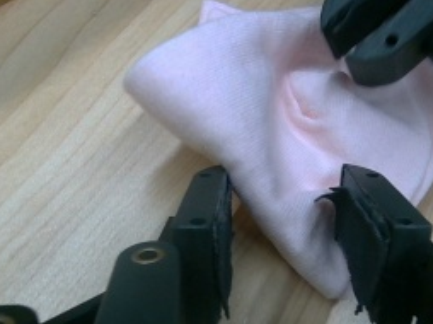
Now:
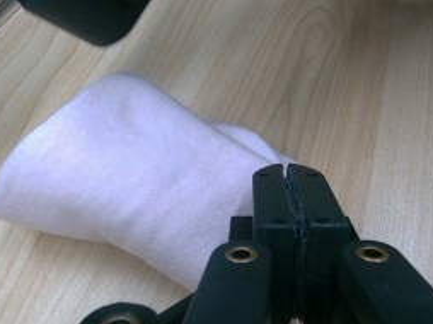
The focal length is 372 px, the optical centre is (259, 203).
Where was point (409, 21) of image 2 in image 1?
out of view
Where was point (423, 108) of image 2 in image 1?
out of view
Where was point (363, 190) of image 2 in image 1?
out of view
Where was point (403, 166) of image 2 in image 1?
out of view
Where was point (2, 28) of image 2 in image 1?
out of view
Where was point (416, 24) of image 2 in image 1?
out of view
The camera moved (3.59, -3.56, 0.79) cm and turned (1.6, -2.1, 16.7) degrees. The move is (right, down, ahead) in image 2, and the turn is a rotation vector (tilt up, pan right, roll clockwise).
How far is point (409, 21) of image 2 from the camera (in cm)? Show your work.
Match in image 1: out of view, so can't triangulate
Estimated depth ≈ 17.8 cm
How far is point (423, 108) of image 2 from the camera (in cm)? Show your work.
Match in image 1: out of view, so can't triangulate
Estimated depth ≈ 14.9 cm
